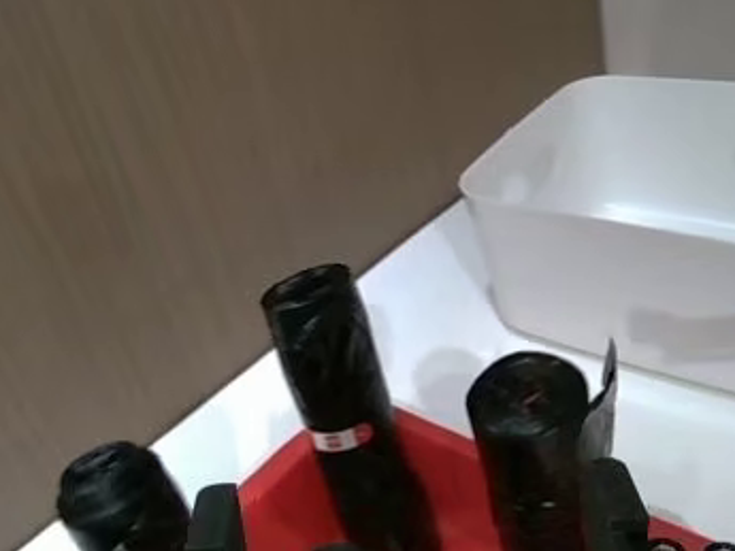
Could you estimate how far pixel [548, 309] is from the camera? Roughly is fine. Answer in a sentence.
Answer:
The depth of pixel [548, 309] is 0.55 metres.
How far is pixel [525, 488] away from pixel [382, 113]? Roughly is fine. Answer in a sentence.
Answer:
From pixel [525, 488] to pixel [382, 113] it is 0.42 metres.
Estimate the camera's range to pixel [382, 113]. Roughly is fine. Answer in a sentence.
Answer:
The range from the camera to pixel [382, 113] is 0.67 metres.
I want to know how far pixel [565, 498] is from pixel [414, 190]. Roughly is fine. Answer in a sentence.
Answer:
The 3D distance between pixel [565, 498] and pixel [414, 190] comes to 0.44 metres.
